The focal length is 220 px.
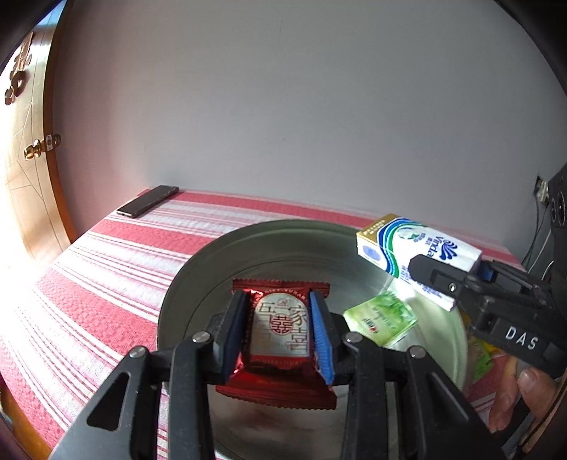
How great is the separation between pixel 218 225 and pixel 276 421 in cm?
27.8

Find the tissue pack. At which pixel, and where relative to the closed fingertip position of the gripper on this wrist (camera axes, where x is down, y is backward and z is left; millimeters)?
(407, 240), offset (-34, -23, -106)

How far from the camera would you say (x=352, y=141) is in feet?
1.156

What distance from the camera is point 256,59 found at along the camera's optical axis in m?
0.289

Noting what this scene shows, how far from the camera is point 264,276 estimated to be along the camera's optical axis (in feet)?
0.709

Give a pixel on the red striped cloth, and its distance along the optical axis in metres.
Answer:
[106, 269], 0.217 metres

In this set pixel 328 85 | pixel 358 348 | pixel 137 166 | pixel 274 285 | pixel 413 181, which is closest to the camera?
pixel 358 348

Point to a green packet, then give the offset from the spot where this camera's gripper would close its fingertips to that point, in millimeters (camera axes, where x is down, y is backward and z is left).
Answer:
(380, 320), offset (31, -26, -85)

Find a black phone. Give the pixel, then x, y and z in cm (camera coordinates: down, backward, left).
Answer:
(146, 205), at (-6.6, -35.4, 24.8)

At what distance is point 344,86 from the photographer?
0.297m

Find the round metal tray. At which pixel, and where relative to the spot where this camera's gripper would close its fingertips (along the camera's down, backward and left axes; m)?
(184, 297), offset (0.008, -0.019, 0.071)

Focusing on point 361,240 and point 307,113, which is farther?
point 307,113

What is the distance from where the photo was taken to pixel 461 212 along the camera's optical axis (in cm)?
36.1

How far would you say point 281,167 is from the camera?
1.319 feet

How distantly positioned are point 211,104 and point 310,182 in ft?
0.823

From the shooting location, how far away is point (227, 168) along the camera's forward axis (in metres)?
0.414

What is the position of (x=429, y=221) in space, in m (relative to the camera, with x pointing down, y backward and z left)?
(-0.042, -0.399, -0.339)

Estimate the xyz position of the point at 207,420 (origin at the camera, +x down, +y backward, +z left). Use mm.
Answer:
(51, -43, 20)

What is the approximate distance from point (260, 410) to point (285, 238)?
166 millimetres

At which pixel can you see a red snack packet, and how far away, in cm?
(280, 325), 9.3 cm

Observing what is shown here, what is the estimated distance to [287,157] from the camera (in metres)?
0.390

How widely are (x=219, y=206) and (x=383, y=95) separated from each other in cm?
36.5

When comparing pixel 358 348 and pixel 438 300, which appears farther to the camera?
pixel 438 300
